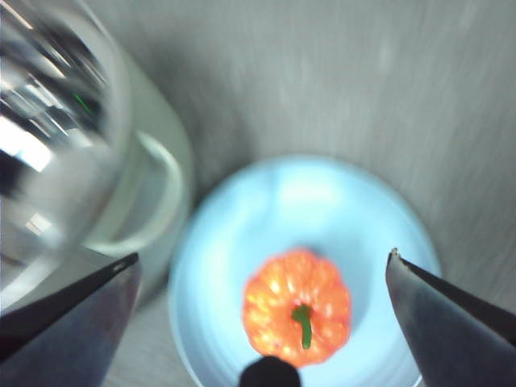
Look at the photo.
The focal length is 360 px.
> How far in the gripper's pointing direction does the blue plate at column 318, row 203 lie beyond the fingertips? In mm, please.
Roughly 169 mm ahead of the tips.
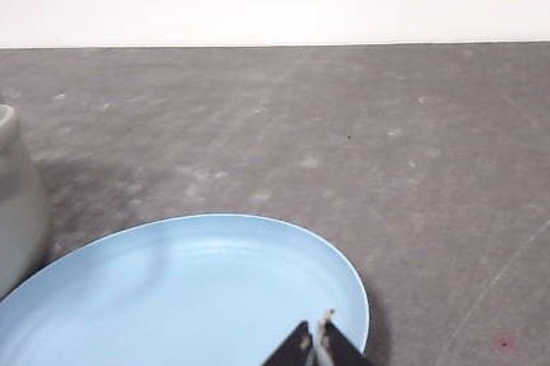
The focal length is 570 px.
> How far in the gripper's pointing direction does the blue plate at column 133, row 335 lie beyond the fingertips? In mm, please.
Roughly 155 mm ahead of the tips.
